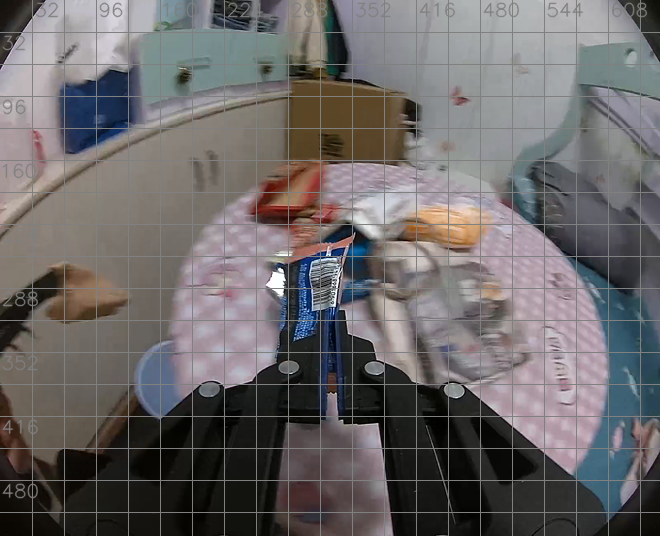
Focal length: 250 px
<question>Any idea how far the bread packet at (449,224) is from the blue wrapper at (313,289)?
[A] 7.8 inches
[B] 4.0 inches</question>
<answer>A</answer>
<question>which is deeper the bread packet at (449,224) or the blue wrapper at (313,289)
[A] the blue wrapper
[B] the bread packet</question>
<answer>B</answer>
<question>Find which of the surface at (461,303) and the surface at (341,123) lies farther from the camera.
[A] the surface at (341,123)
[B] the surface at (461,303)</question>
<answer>A</answer>
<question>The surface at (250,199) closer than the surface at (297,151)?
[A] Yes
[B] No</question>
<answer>A</answer>
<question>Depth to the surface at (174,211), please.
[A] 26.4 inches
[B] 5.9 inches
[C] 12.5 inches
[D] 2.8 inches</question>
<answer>A</answer>
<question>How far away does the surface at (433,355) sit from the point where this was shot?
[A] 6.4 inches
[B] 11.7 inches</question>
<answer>A</answer>
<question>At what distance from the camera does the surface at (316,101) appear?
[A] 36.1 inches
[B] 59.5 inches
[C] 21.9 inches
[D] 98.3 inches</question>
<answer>A</answer>
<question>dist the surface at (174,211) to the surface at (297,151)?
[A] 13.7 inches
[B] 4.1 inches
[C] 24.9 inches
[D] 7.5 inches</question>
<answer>C</answer>
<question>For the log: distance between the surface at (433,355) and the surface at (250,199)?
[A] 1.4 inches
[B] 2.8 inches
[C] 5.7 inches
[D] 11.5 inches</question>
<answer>D</answer>
